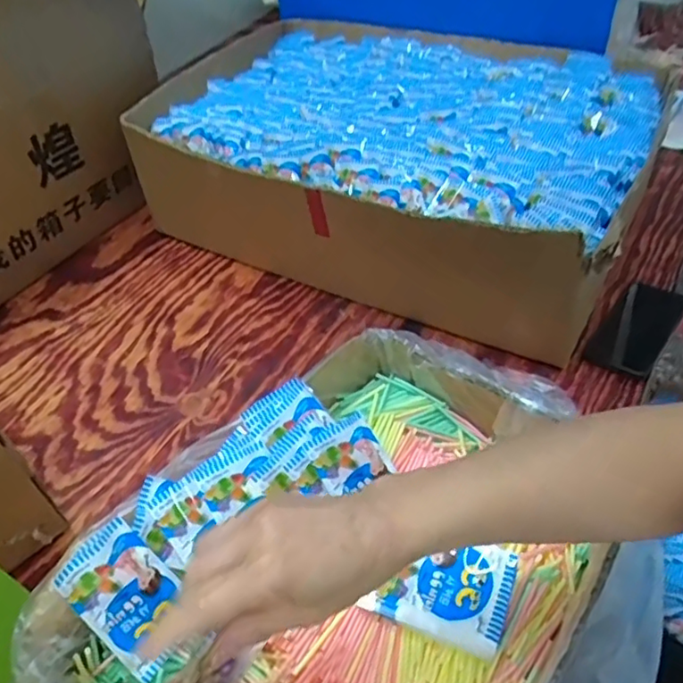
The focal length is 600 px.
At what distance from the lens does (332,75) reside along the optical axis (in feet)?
3.626

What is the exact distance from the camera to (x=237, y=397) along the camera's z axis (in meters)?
0.773

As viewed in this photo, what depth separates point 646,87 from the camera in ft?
3.044

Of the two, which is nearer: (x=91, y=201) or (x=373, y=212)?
(x=373, y=212)

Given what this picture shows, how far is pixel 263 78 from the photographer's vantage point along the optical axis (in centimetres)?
110.7

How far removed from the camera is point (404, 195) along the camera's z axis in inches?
31.11

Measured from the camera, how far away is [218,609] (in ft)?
0.985

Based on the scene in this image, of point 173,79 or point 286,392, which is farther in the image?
point 173,79

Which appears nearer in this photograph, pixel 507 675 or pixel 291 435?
pixel 507 675

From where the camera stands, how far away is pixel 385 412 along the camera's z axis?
1.938 ft

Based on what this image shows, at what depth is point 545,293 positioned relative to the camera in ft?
2.106

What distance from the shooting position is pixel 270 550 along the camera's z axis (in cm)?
30.8

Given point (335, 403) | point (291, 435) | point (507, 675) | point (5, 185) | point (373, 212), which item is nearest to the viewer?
point (507, 675)

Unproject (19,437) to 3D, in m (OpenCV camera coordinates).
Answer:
(-0.397, 0.118, 0.743)

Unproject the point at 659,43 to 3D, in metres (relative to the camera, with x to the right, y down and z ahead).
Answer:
(0.993, -0.932, 1.877)

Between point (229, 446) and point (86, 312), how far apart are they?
0.516 meters

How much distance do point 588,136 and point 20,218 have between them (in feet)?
2.784

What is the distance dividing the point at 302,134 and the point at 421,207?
257 mm

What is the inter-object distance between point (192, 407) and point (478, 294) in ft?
1.236

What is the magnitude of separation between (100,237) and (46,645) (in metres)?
0.783

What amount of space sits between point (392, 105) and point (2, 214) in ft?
2.052

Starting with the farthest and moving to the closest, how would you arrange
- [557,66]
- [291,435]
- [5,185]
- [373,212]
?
[557,66] > [5,185] > [373,212] > [291,435]

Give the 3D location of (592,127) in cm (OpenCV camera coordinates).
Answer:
(38.2, -32.6, 91.5)
